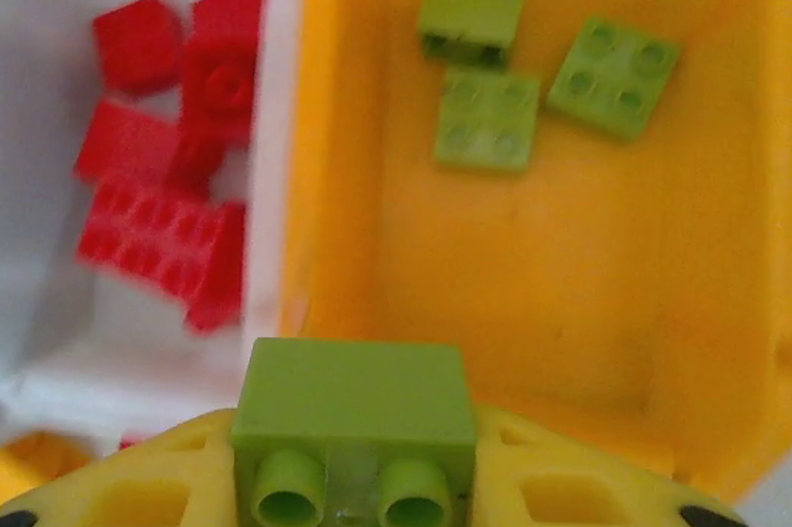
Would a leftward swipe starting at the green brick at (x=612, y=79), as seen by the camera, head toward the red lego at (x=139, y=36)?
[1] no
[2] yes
2
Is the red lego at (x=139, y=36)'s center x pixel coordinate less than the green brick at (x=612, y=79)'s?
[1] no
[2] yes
2
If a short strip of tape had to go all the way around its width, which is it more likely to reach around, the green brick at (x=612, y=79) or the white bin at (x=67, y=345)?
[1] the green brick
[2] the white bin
1
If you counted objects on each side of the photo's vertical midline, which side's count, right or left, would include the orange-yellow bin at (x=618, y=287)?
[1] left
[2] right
2
